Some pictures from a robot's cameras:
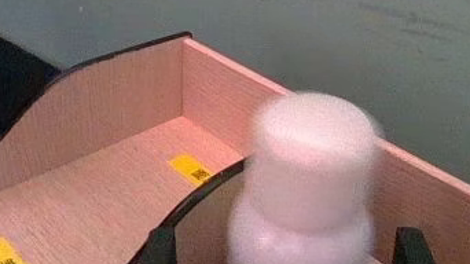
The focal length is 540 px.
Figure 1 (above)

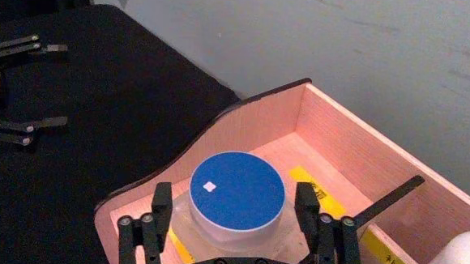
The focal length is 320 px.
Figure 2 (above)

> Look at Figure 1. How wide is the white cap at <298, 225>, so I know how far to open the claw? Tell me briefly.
Something like 3.2 centimeters.
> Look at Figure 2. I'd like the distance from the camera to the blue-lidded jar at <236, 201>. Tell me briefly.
14.7 centimeters or so.
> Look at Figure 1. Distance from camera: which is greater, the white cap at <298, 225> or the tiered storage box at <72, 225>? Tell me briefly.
The tiered storage box is the farther one.
